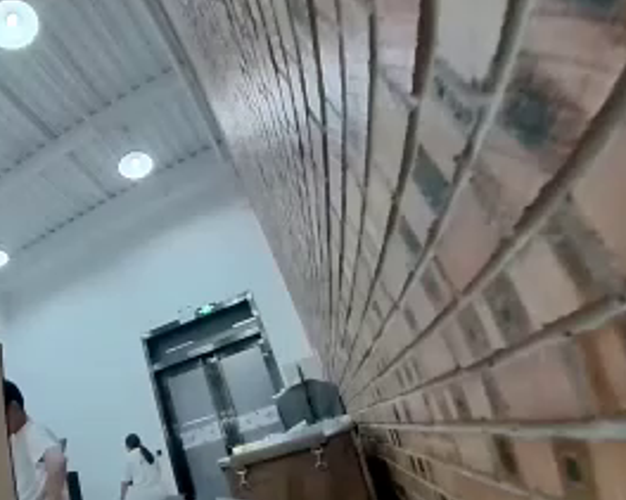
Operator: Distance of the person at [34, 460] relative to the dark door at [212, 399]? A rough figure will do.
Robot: 372 cm
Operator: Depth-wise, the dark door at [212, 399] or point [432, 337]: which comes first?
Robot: point [432, 337]
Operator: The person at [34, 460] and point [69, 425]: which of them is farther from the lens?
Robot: point [69, 425]
